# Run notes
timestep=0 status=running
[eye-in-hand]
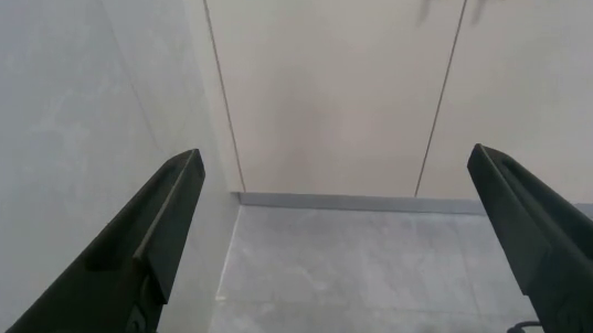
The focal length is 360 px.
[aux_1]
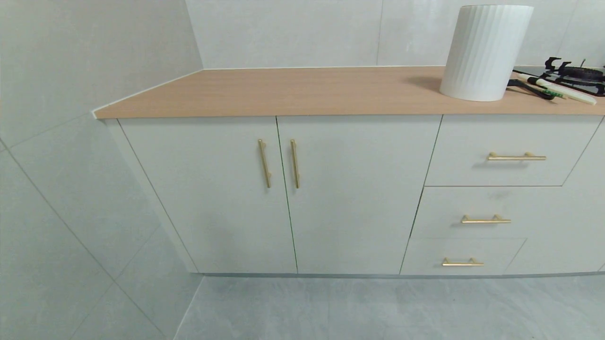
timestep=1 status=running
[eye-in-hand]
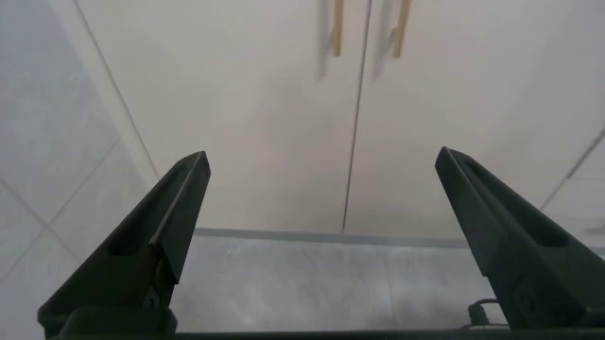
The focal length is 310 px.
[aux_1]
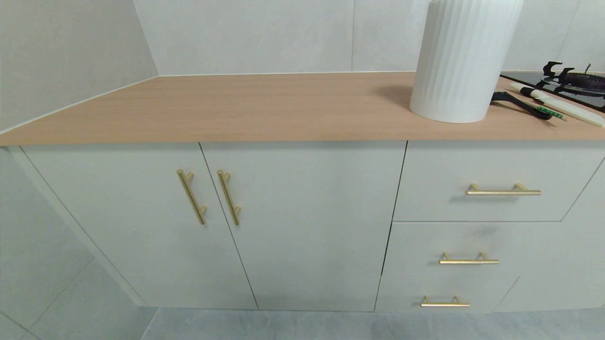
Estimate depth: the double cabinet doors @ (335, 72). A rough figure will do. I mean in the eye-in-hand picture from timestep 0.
58 cm
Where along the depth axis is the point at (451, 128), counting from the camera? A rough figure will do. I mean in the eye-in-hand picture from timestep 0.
62 cm
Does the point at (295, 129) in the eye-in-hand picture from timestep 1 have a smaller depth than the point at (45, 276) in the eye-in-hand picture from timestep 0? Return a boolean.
false
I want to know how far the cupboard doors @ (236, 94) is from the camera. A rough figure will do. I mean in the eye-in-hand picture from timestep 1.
45 cm
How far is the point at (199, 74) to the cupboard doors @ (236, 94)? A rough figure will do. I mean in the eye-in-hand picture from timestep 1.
6 cm
